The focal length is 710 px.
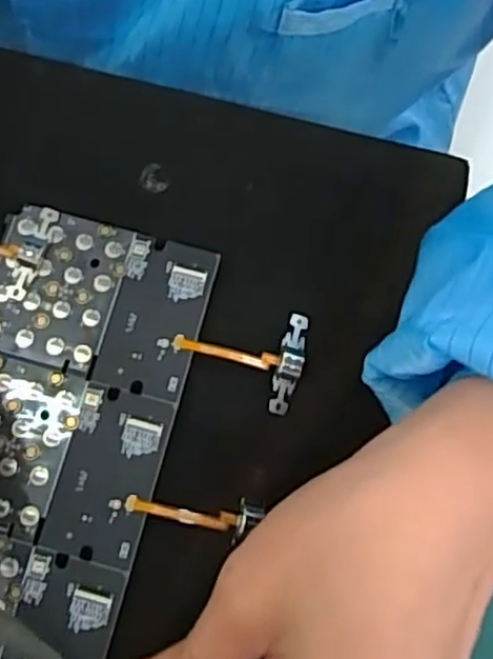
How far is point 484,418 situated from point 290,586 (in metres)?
0.07

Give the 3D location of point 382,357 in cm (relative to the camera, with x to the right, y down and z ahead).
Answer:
(4.0, 0.8, 21.1)

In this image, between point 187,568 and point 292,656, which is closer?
point 292,656

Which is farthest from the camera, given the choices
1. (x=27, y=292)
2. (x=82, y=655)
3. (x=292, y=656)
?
(x=27, y=292)

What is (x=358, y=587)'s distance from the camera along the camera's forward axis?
0.557ft

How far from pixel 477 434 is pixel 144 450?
110 mm

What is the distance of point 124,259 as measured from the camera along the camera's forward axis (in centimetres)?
25.4

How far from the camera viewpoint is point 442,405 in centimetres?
19.0

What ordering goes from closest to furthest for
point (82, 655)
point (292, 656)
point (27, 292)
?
point (292, 656) → point (82, 655) → point (27, 292)

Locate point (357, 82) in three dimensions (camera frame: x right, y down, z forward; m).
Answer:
(0.045, -0.100, 0.285)

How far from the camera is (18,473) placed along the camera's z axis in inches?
9.38

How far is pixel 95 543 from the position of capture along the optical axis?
9.21 inches

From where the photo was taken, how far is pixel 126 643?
22.9 cm

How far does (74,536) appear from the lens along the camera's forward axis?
23.4 centimetres

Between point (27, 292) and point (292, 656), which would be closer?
point (292, 656)

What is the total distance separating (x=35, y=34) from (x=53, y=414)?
146mm

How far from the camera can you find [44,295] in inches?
9.86

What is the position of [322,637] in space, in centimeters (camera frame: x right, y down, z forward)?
(1.7, 7.1, 16.8)

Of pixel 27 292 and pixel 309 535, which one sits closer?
pixel 309 535

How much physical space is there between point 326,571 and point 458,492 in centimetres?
3.8

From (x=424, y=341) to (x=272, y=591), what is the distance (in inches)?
2.91

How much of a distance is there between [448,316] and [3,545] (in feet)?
0.52

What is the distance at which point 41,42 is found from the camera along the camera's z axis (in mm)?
271
